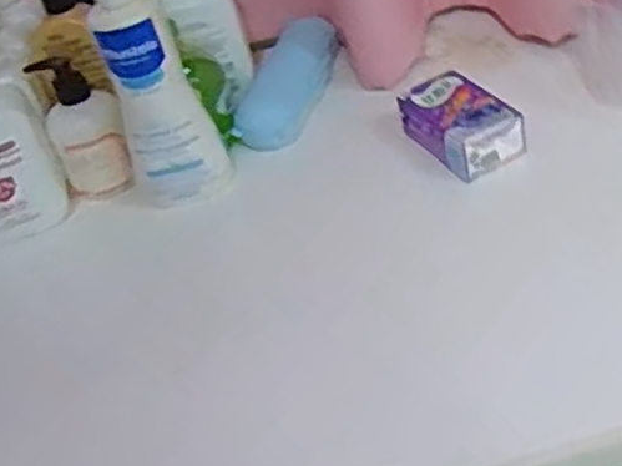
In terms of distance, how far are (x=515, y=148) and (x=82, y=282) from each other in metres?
0.419

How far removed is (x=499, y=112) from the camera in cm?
77.7

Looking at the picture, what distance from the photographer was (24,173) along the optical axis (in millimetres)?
829

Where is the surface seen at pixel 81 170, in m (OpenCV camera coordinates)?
(-0.206, -0.060, 0.871)

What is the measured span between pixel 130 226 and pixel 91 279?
0.065m

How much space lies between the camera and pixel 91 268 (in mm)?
886

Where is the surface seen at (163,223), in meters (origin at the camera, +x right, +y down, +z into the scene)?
(-0.131, -0.011, 0.861)

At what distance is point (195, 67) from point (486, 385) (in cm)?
43.0

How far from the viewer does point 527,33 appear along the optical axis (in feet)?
3.108

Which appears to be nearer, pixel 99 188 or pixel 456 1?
pixel 99 188

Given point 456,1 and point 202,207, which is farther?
point 456,1

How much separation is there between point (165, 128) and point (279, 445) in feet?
1.145

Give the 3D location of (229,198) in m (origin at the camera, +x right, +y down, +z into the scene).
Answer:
(-0.073, -0.033, 0.859)

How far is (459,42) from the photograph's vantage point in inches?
38.66

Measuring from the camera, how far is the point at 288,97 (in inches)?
36.11

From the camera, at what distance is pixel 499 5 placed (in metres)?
0.956

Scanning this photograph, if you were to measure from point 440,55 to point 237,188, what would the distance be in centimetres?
28.8

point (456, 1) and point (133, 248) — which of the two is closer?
point (133, 248)

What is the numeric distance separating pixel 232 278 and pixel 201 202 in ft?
0.265

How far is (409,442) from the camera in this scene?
3.067 feet

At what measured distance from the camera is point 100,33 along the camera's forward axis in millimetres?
736
